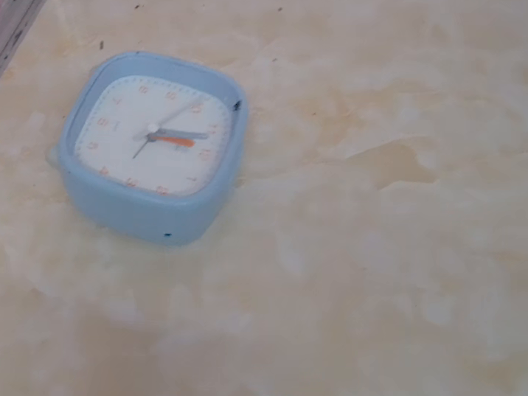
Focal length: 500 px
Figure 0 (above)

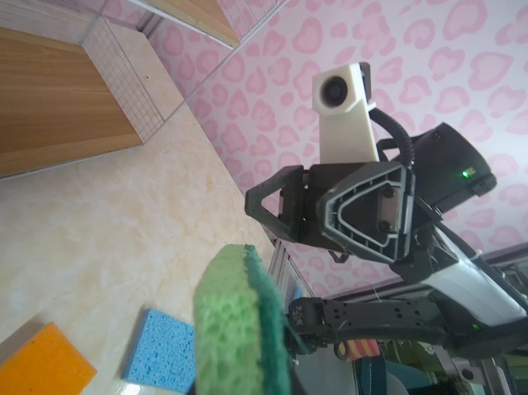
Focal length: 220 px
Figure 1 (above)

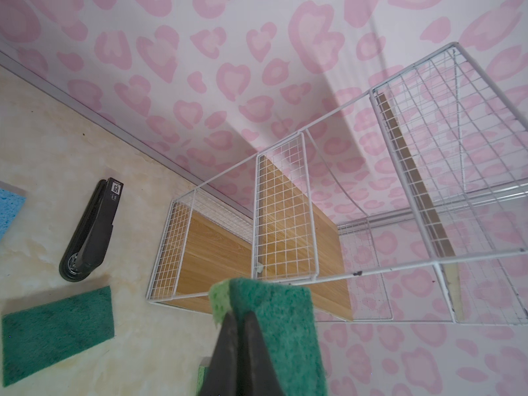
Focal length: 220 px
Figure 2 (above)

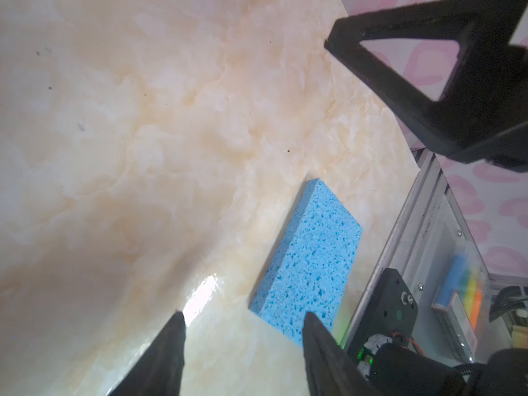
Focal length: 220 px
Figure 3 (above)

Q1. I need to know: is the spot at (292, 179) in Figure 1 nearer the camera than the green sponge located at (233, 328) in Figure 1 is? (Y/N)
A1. N

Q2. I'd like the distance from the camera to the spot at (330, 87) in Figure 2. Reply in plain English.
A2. Along the camera's viewing axis, the spot at (330, 87) in Figure 2 is 40.2 cm out.

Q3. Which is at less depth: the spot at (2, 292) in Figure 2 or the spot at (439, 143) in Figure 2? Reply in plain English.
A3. In the comparison between the spot at (2, 292) in Figure 2 and the spot at (439, 143) in Figure 2, the closer to the camera is the spot at (2, 292) in Figure 2.

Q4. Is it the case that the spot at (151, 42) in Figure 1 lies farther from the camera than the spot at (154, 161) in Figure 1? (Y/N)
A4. Y

